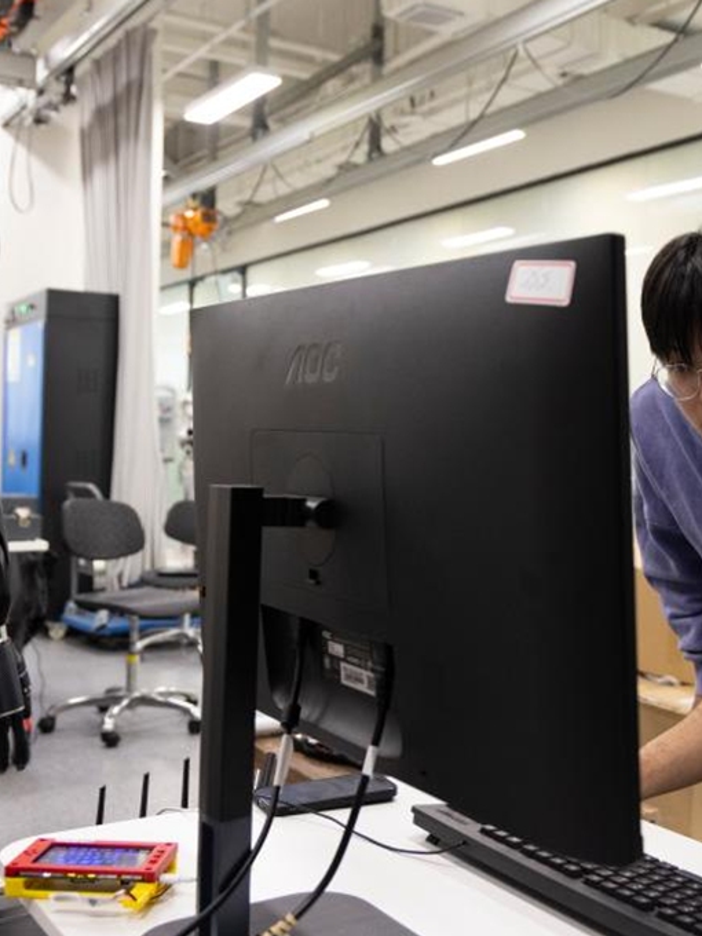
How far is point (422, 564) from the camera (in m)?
0.724
